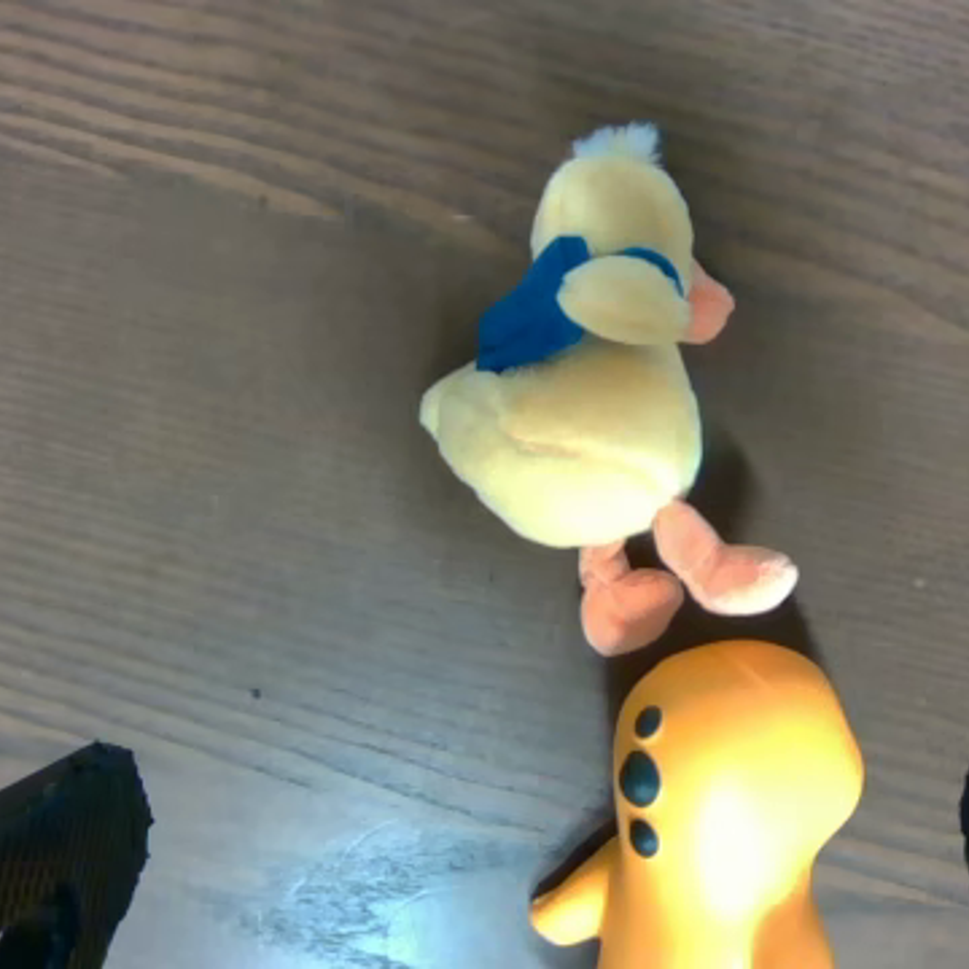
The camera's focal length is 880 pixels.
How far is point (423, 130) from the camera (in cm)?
29.6
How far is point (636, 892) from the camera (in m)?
0.227
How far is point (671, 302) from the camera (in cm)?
22.2
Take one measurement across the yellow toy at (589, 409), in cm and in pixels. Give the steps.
True size ≈ 12.9 cm
Opposite edges: (535, 219), (655, 635)
Size in pixels = sqrt((655 - 535)^2 + (635 - 219)^2) = 433 px
